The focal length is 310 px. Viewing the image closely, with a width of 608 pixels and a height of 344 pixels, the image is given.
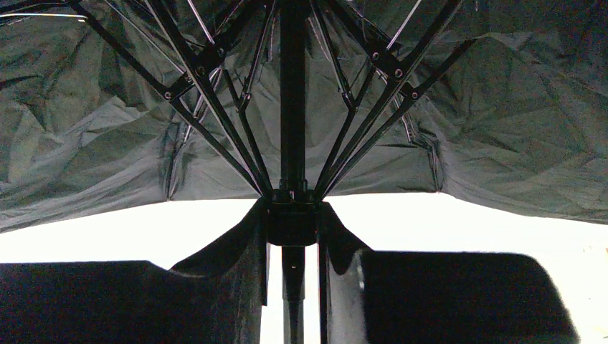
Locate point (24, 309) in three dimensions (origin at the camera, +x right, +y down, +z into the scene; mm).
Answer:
(-28, 14, 30)

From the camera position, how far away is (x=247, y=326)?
81 mm

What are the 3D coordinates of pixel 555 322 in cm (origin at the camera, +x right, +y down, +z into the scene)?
(2.3, 1.4, 2.9)

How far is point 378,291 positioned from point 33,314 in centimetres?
3.5

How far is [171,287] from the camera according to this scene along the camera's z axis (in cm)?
4.2

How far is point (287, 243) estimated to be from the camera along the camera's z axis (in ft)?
0.417

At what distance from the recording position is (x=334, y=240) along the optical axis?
0.310ft

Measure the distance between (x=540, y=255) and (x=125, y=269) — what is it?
51.3 centimetres

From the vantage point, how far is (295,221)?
0.127 meters

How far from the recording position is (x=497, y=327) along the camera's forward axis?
0.095ft

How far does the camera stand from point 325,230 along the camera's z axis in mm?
104

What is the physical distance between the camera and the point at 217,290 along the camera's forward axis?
0.055m

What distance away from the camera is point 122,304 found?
33mm

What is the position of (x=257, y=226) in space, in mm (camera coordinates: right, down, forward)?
(-18, 19, 106)

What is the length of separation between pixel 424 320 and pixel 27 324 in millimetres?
38

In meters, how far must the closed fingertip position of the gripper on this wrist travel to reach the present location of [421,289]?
0.119

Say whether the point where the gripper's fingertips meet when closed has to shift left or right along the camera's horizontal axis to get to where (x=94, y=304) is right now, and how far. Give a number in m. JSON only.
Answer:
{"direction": "left", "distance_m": 0.016}

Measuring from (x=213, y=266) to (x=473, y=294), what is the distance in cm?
5.8

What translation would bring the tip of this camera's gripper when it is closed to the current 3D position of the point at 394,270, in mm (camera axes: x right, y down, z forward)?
(15, -8, -116)

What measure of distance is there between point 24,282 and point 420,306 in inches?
1.60
